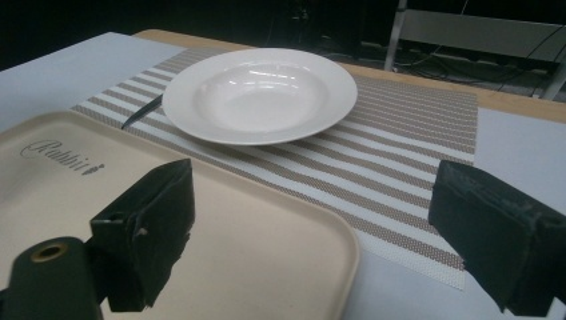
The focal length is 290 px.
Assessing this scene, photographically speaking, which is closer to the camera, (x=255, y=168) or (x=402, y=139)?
(x=255, y=168)

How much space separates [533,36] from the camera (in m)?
1.250

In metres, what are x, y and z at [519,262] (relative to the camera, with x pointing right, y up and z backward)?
(0.051, -0.022, -0.061)

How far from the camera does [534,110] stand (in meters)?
0.375

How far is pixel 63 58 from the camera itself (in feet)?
1.614

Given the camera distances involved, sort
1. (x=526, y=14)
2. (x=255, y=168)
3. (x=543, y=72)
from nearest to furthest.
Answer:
(x=255, y=168) < (x=526, y=14) < (x=543, y=72)

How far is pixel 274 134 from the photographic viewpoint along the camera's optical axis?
0.269m

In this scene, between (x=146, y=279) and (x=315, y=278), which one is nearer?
(x=146, y=279)

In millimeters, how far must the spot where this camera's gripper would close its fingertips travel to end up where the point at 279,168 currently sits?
163

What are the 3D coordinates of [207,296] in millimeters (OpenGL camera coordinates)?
(-48, -88, -185)

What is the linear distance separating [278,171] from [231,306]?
12.5cm

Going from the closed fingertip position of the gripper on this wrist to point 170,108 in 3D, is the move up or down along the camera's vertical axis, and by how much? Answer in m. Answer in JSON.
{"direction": "up", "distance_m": 0.059}

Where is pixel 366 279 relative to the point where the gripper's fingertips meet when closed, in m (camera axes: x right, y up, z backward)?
(0.047, -0.074, -0.081)

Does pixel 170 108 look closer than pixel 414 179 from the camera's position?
No

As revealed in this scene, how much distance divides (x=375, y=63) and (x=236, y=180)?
1848 mm

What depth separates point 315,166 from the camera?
0.906ft

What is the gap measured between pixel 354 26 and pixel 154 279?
71.00 inches

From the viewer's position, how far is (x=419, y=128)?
1.044 ft

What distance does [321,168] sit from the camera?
27.4 cm

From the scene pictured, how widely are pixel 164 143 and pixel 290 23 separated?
1.582m

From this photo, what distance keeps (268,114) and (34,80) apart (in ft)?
1.225

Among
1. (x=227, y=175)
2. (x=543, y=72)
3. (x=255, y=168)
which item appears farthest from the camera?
(x=543, y=72)

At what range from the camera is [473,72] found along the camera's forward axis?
5.664 feet

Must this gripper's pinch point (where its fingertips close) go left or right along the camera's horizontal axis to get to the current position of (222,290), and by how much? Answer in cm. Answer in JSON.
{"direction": "left", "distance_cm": 4.8}

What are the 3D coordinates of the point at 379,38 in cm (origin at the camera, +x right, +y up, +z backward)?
(66.9, 84.0, -199.1)

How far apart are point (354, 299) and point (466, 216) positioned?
0.131m

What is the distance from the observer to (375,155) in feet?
0.938
